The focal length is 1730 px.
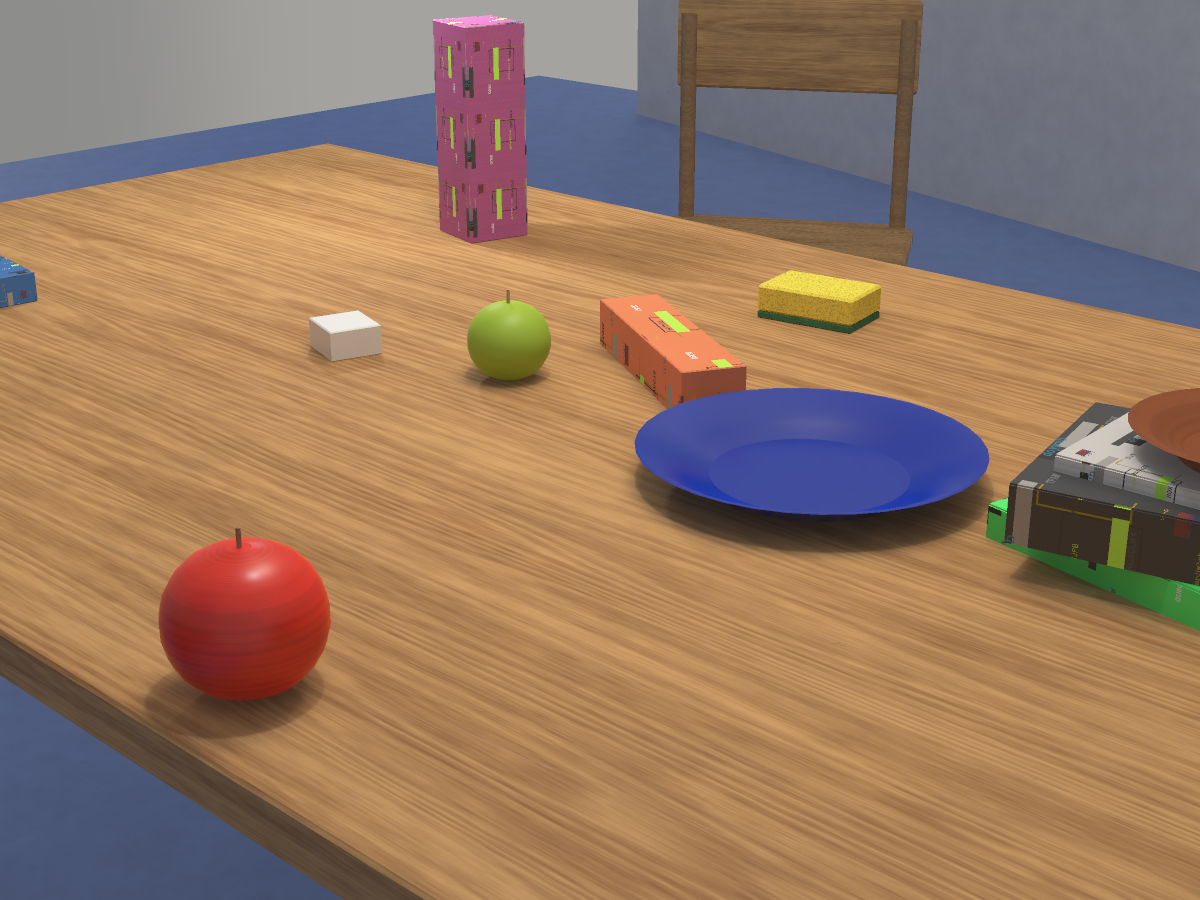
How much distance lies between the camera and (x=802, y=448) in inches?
44.76

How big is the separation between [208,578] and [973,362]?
70.6 cm

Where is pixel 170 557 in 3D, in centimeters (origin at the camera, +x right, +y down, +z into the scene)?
(-24.5, 6.1, 98.8)

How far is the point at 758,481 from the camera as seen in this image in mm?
1083

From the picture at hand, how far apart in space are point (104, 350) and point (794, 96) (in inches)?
186.17

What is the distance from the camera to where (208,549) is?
32.37 inches

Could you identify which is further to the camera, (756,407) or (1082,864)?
(756,407)

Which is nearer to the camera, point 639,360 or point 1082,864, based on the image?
point 1082,864

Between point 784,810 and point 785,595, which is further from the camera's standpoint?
point 785,595

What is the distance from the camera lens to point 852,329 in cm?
138.5

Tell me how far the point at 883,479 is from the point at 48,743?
5.165ft

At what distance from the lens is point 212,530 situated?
3.358 feet

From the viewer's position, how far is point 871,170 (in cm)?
556.0

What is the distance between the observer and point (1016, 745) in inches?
31.29

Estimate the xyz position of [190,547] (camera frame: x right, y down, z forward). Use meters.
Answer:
(-0.237, 0.056, 1.001)

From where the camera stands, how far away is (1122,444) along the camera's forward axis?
970 mm

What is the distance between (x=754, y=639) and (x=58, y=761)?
161.7 centimetres

